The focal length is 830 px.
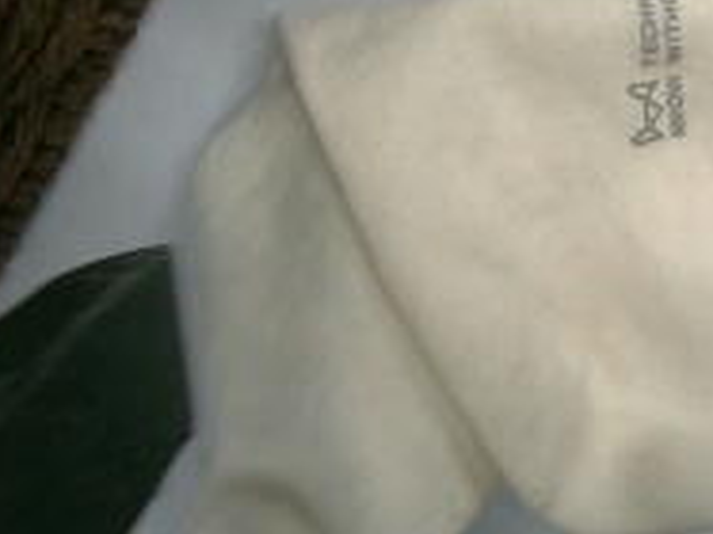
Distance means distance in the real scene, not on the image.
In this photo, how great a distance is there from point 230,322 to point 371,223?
3.6cm

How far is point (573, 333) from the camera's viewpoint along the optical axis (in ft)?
0.452

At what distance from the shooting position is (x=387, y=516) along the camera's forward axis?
15.4 cm

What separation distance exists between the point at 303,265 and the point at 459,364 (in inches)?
1.37

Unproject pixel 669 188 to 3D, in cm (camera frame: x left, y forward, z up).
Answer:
(-5.5, 13.8, 1.4)

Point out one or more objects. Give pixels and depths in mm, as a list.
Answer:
- cream sock [512,329]: 137 mm

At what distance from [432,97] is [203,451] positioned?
0.077 m

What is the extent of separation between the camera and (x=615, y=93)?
0.446ft

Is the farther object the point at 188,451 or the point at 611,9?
the point at 188,451

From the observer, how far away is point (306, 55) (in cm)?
13.9

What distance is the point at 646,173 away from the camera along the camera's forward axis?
5.43 inches

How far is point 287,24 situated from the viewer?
0.473ft

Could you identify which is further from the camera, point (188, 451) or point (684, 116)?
point (188, 451)

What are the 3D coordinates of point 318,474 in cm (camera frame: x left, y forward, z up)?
(0.6, 15.7, -3.8)

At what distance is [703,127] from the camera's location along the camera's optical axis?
0.138 meters

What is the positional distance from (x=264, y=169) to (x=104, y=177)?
0.092 ft

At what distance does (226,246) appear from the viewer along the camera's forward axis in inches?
6.16

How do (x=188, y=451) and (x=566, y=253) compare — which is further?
(x=188, y=451)
